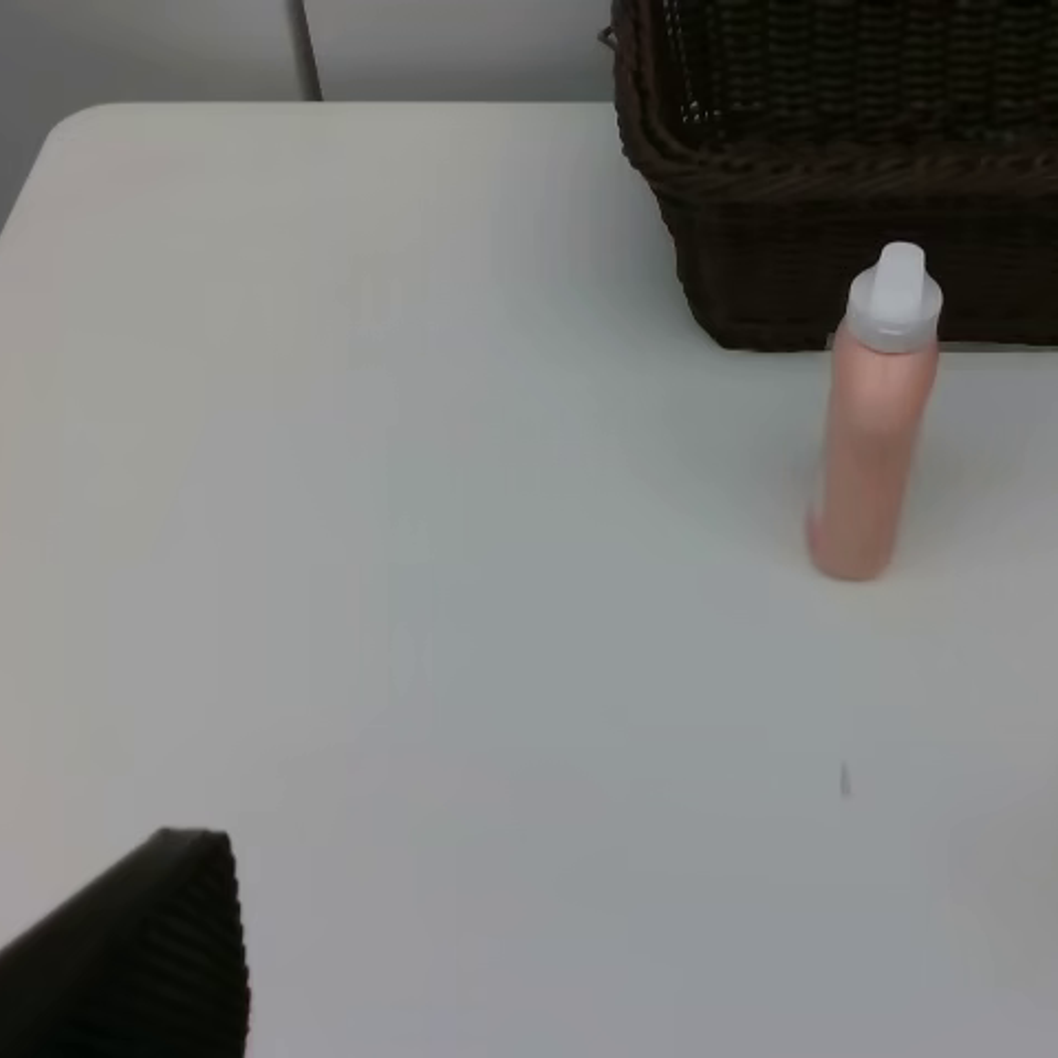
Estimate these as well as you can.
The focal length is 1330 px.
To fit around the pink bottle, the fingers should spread 0.028 meters.
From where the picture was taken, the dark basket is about 0.459 meters away.
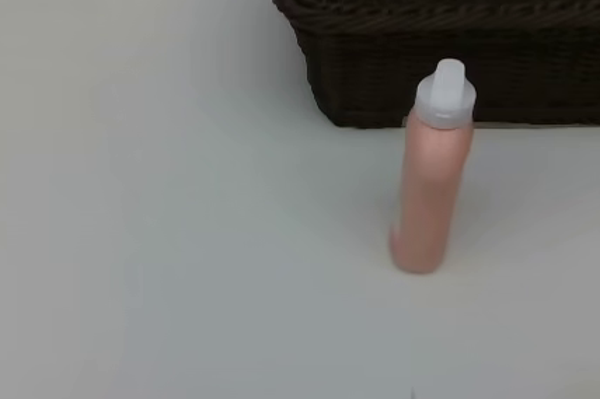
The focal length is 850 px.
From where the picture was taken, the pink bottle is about 0.411 meters away.
